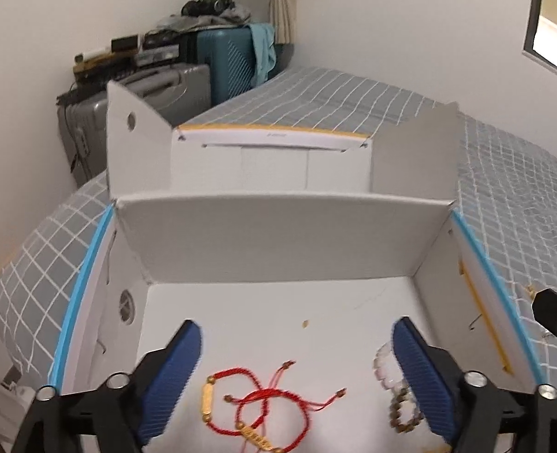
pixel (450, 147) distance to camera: 10 inches.
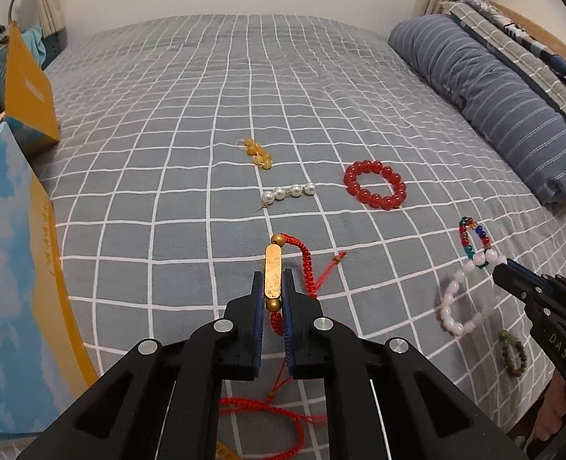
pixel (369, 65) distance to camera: 24 inches.
